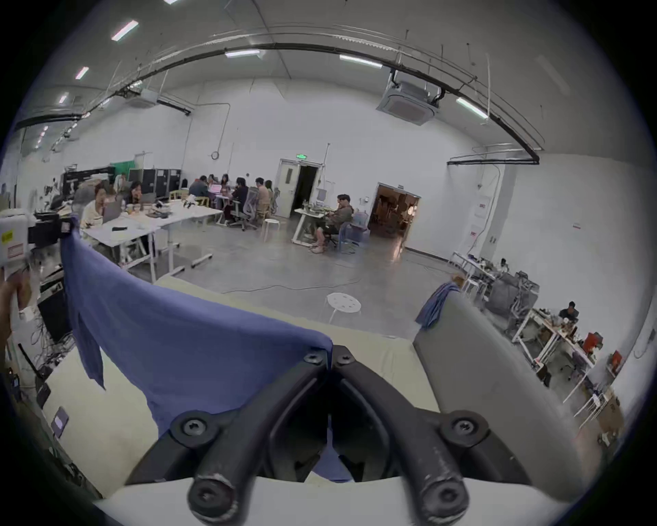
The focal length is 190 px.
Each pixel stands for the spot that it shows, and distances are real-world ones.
How long would a straight line from the spot at pixel x=349, y=346 to the spot at pixel x=396, y=100 be?
Answer: Roughly 3.80m
Compared with the spot at pixel x=171, y=155, is the spot at pixel x=208, y=271 farther from the camera? (yes/no)
Answer: No
depth from camera for the spot at pixel x=436, y=208
Answer: Roughly 6.49m
Of the two, the spot at pixel x=357, y=196 and the spot at pixel x=396, y=100, which is closest to the camera?
Answer: The spot at pixel x=396, y=100
